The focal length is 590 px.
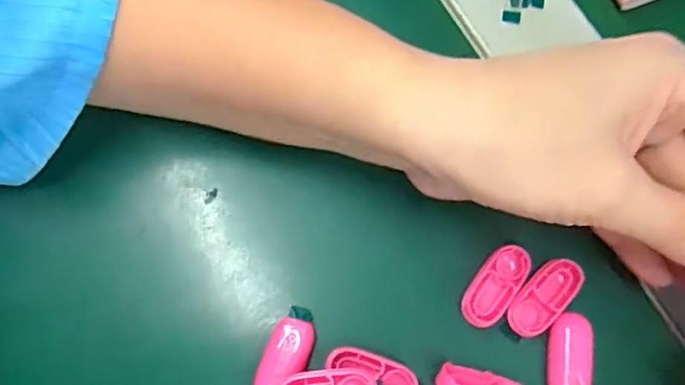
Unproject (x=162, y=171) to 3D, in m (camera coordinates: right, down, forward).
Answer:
(-0.080, -0.009, 0.261)

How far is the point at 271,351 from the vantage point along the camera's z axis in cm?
21.2

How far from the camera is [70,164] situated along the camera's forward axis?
9.76 inches

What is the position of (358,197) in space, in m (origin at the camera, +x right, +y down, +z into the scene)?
(0.008, 0.002, 0.277)

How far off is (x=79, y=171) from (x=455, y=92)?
0.543 feet

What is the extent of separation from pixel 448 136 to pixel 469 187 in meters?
0.018

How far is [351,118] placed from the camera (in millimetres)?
181

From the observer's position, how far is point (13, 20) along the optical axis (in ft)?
0.584

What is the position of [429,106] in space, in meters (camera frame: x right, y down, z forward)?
(0.026, -0.025, 0.174)

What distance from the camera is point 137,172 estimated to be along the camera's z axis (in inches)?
10.18

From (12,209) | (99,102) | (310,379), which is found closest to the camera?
(310,379)

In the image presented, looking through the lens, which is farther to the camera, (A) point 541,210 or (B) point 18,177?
(B) point 18,177

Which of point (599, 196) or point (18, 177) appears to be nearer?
point (599, 196)

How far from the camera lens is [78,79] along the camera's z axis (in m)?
0.194

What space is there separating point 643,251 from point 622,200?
2.27 inches

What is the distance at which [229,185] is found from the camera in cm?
27.0

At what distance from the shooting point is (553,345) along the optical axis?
0.221 meters

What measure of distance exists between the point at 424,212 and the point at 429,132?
105 millimetres

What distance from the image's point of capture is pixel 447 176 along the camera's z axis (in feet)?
0.592

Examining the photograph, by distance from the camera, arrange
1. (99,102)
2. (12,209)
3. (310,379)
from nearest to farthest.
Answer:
(310,379)
(99,102)
(12,209)

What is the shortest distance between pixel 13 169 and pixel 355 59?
5.46 inches

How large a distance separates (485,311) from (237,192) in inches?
4.81

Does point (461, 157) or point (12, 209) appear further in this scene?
point (12, 209)
